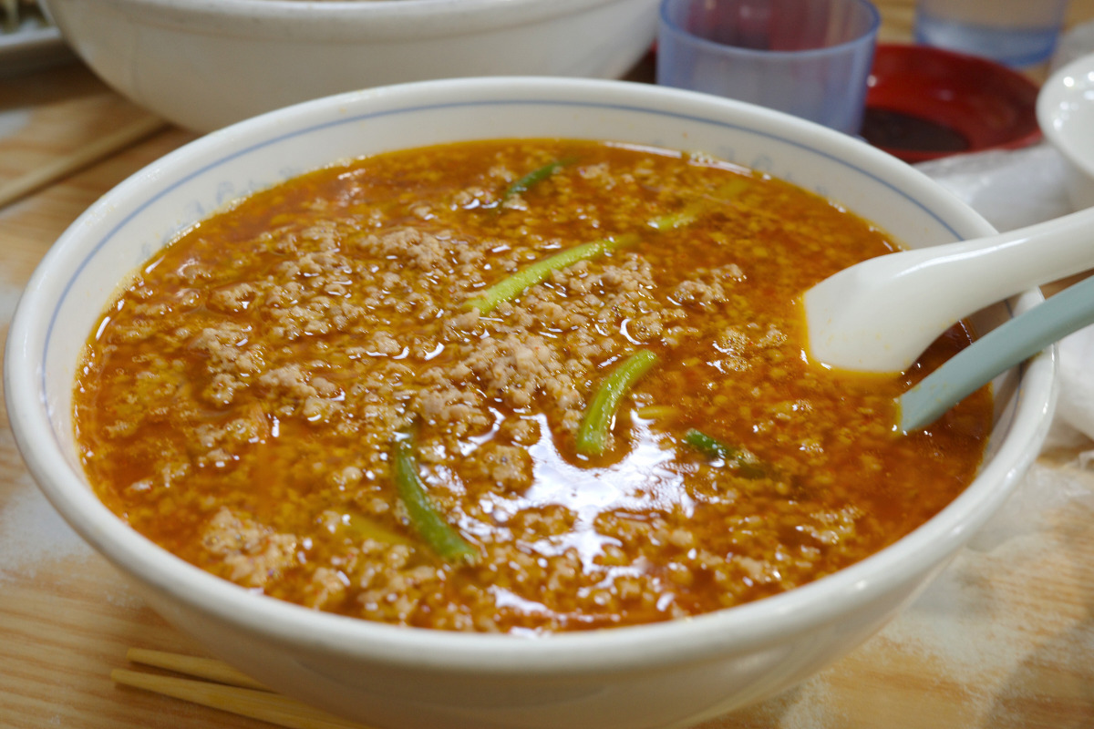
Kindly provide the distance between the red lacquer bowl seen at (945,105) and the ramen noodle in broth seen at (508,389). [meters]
0.256 meters.
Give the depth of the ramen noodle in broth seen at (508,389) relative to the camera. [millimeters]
284 millimeters.
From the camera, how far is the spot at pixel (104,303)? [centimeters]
30.3 centimeters.
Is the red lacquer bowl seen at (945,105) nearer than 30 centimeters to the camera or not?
No.
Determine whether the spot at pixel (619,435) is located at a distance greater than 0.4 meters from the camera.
No.
